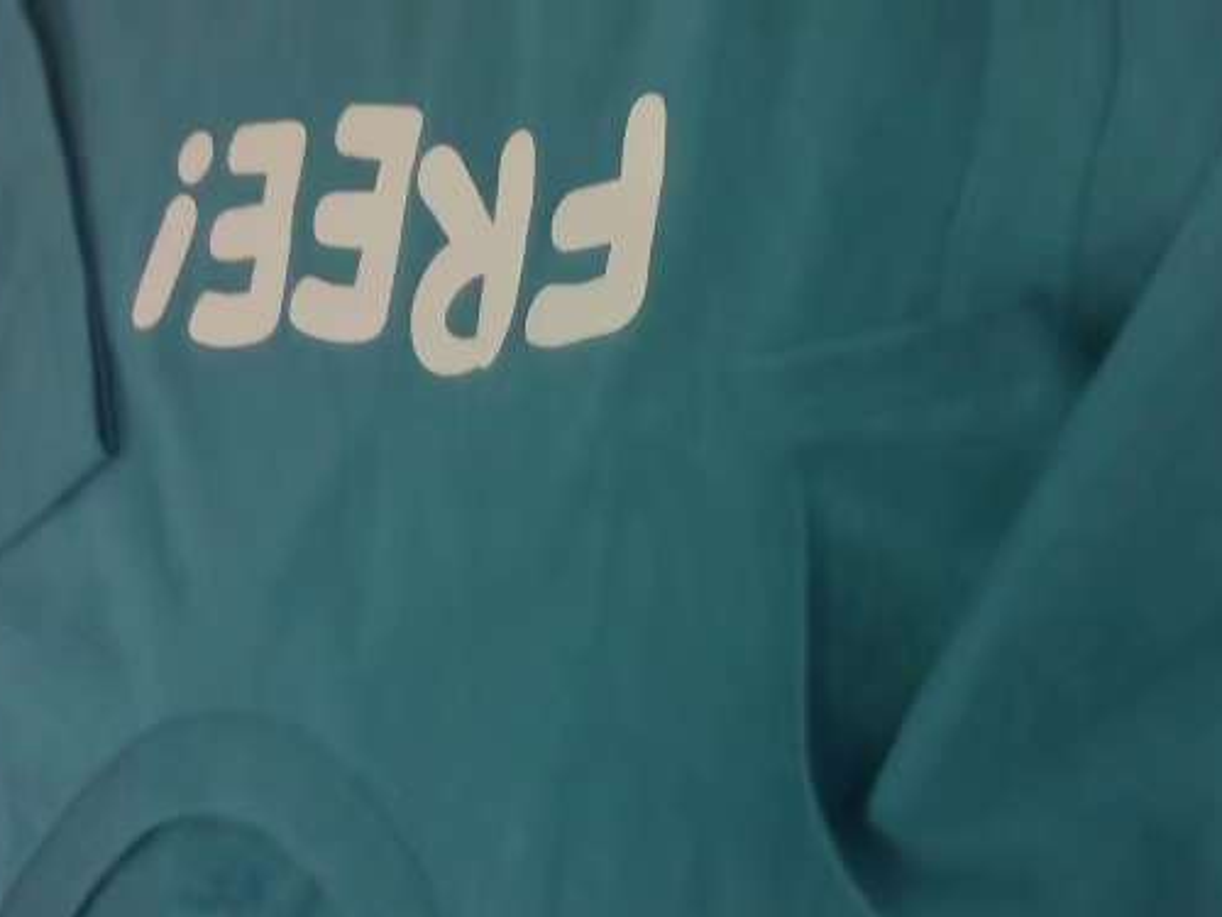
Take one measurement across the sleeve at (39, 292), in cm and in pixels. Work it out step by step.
Physical span ≈ 13.7 cm
Edges: (39, 57), (39, 517)
Span in pixels = 517 - 57 = 460 px
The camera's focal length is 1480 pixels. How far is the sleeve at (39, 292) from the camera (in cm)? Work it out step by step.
Distance = focal length · physical span / span in pixels = 1480 · 13.7 / 460 = 44.1 cm
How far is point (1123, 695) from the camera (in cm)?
21.4
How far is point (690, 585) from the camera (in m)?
0.268
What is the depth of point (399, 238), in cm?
33.0
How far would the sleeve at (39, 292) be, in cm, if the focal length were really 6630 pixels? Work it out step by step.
Distance = focal length · physical span / span in pixels = 6630 · 13.7 / 460 = 197.5 cm
